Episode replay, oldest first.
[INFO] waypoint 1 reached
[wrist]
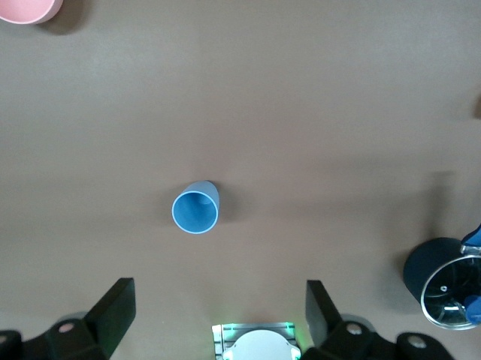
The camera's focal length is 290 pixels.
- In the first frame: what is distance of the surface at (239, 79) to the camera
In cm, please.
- about 52.8 centimetres
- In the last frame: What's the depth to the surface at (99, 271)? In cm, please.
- about 65.2 centimetres
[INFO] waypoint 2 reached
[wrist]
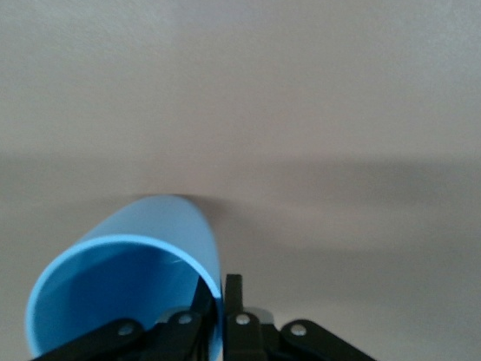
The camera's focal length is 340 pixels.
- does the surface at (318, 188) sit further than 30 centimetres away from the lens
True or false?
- false
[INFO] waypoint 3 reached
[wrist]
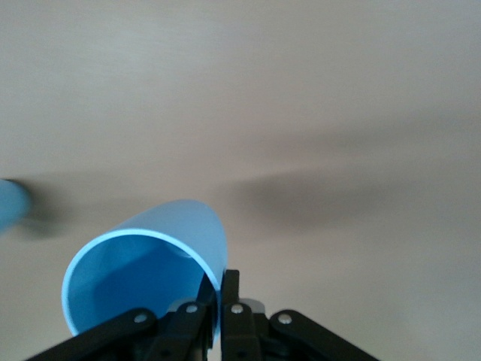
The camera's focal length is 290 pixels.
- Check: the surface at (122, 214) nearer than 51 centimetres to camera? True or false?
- true
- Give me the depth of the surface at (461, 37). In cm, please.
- about 31.4 centimetres
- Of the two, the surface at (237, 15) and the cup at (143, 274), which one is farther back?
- the surface at (237, 15)
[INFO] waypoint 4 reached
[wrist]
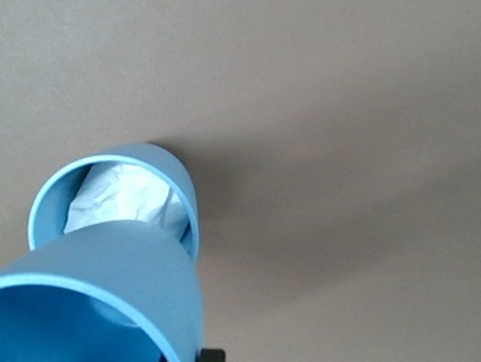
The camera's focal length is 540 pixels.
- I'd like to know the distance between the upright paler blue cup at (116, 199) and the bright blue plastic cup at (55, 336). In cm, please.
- about 11.1 centimetres
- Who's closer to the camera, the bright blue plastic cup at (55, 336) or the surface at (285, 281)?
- the bright blue plastic cup at (55, 336)
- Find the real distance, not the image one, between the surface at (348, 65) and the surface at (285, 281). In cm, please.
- about 14.9 centimetres
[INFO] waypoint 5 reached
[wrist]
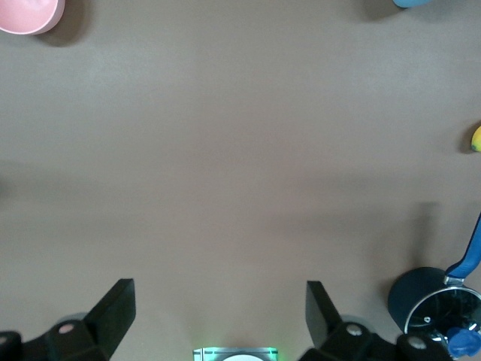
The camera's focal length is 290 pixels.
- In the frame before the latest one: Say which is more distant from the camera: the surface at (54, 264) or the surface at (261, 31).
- the surface at (261, 31)
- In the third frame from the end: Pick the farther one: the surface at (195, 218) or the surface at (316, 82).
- the surface at (316, 82)
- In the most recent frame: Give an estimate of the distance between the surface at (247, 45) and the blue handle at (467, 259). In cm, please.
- about 55.7 centimetres
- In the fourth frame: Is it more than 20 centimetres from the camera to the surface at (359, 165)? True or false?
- true
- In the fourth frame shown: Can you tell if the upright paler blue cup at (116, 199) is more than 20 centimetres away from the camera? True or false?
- true
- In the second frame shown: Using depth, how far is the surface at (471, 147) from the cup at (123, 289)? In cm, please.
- about 23.4 centimetres
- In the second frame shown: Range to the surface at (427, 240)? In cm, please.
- about 23.3 centimetres
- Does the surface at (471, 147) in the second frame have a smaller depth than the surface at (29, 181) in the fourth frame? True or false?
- true
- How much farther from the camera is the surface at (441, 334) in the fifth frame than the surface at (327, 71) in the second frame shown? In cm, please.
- 37.3 centimetres
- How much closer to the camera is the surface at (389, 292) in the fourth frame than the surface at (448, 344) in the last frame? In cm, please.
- 16.4 centimetres
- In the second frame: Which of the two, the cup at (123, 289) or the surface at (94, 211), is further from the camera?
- the surface at (94, 211)
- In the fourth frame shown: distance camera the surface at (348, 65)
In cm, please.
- about 33.6 centimetres
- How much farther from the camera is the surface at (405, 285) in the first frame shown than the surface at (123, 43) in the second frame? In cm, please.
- 45.0 centimetres
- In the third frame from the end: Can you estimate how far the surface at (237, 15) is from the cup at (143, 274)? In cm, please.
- about 27.7 centimetres
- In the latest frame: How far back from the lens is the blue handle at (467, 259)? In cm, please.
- about 52.7 centimetres
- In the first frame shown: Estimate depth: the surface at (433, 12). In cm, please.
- about 49.4 centimetres
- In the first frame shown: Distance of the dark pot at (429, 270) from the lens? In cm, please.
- about 55.9 centimetres
